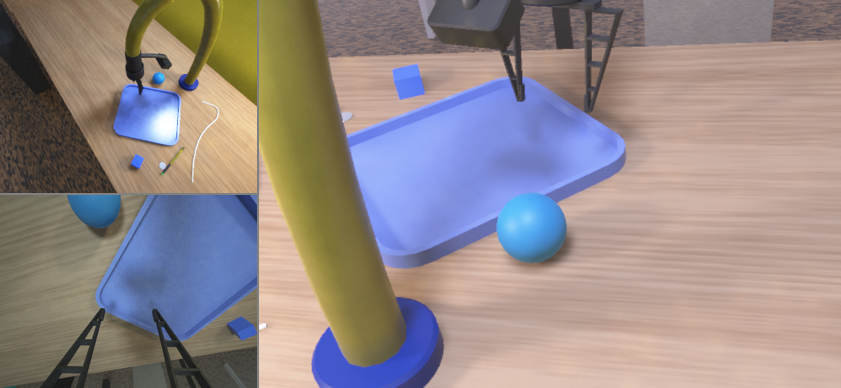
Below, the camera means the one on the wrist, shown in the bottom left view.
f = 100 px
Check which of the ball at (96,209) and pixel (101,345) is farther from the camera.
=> Pixel (101,345).
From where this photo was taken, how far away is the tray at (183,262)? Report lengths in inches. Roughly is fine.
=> 7 in.
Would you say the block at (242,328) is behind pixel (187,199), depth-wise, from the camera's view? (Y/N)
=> Y.
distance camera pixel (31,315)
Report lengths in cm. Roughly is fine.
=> 23 cm.
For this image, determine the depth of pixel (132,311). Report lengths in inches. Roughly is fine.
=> 9 in.
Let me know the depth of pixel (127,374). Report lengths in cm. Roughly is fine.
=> 195 cm.
